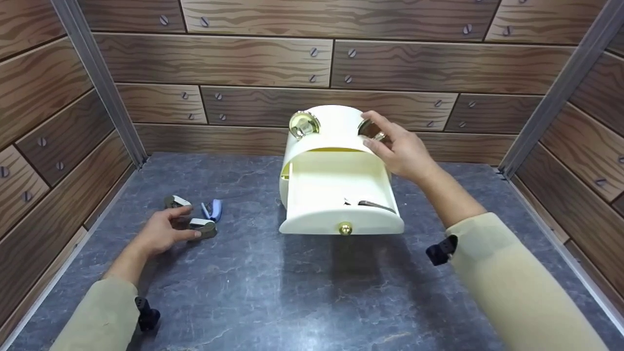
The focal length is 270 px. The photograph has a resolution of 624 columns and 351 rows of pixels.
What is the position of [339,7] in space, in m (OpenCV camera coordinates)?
(0.083, -0.363, 0.590)

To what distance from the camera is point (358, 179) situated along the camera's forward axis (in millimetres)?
524

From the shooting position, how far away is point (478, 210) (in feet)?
1.27

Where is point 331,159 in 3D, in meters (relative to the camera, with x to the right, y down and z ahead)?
(0.063, -0.022, 0.570)

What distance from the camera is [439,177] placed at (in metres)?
0.42

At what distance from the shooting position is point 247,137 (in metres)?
0.83

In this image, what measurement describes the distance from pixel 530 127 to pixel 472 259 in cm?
64.0

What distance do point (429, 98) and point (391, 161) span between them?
376mm

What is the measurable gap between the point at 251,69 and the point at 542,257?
2.726 feet

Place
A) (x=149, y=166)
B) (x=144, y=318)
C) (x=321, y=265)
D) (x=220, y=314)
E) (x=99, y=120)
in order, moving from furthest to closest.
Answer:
(x=149, y=166) → (x=99, y=120) → (x=321, y=265) → (x=220, y=314) → (x=144, y=318)

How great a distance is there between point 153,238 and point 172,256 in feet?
0.34

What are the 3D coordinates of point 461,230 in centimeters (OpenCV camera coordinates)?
(22.5, 8.6, 37.4)

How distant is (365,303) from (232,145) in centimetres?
58.6

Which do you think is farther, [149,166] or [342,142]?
[149,166]

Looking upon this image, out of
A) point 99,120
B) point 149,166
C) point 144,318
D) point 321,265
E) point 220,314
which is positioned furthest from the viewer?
point 149,166

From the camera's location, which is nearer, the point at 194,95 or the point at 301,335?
the point at 301,335

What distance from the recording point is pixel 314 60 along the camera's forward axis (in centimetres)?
66.7

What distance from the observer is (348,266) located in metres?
0.58

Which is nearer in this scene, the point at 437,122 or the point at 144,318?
the point at 144,318

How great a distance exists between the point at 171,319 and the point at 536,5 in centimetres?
99.9

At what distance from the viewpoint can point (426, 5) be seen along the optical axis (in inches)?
23.27

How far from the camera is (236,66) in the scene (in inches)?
26.84

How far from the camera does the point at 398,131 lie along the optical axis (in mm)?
470
